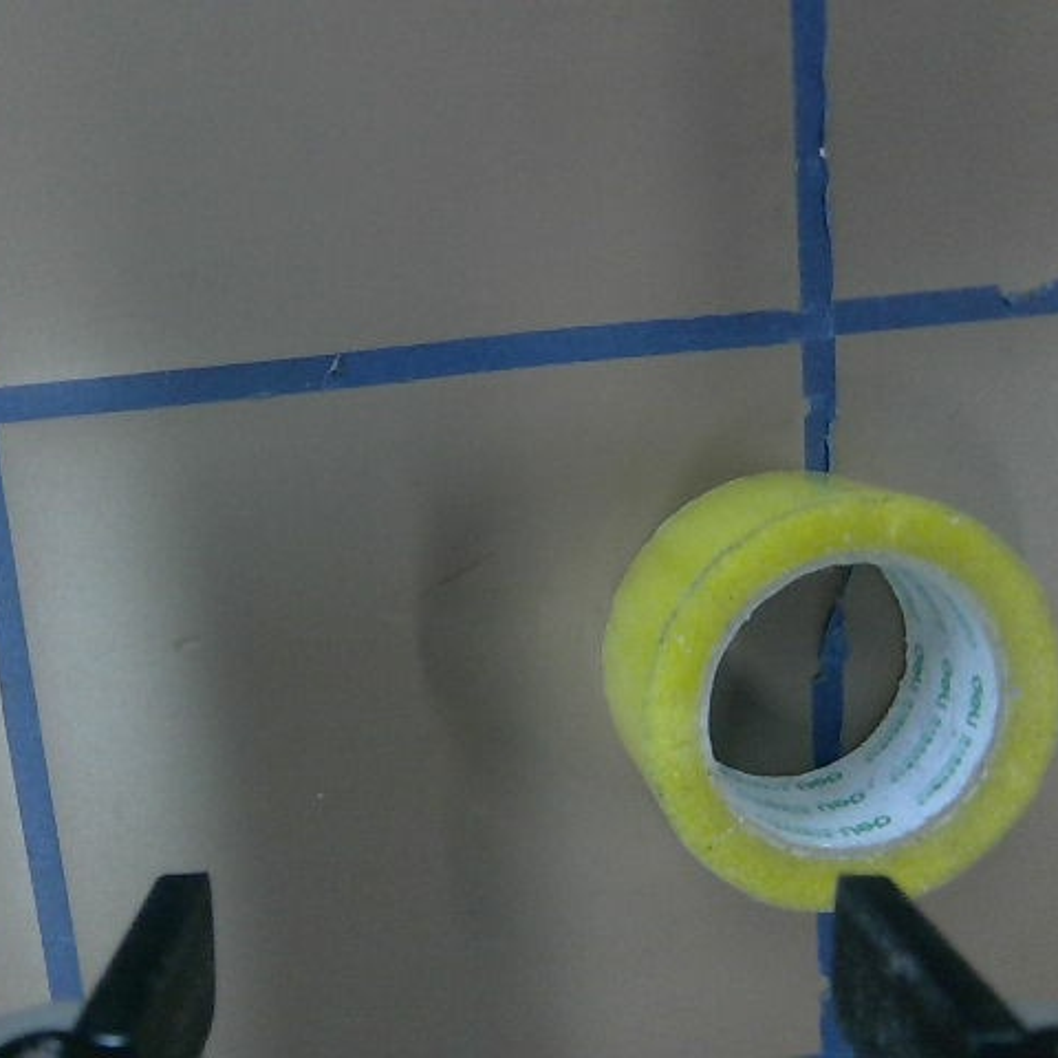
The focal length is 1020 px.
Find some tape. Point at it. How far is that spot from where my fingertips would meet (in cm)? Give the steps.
Where the fingertips would meet: pixel (514, 899), depth ≈ 16.0 cm
Tape: pixel (937, 783), depth ≈ 28.1 cm
Forward = object depth - fingertip depth = 28.1 - 16.0 = 12.1 cm
Right of the fingertips ≈ 12.6 cm
Down from the fingertips ≈ 1.1 cm
Distance = sqrt(forward^2 + right^2 + down^2) = sqrt(12.1^2 + 12.6^2 + 1.1^2) = 17.5 cm
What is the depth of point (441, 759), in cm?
31.0
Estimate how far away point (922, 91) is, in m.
0.29
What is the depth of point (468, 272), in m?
0.29
